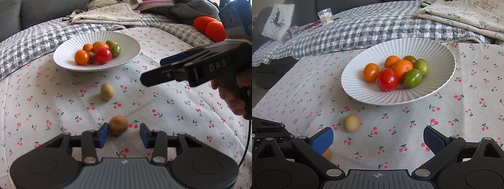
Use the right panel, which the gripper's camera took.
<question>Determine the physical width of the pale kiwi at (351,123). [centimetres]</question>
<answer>It measures about 2.7 centimetres.</answer>
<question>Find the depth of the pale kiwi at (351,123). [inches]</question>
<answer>Its depth is about 8.6 inches.</answer>
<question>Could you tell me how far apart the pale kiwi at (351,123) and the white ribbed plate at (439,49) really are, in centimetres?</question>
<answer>The distance is about 21.6 centimetres.</answer>
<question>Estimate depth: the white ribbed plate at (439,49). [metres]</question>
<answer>Estimated at 0.277 metres.</answer>
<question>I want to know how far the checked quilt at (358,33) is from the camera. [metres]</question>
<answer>0.458 metres, roughly.</answer>
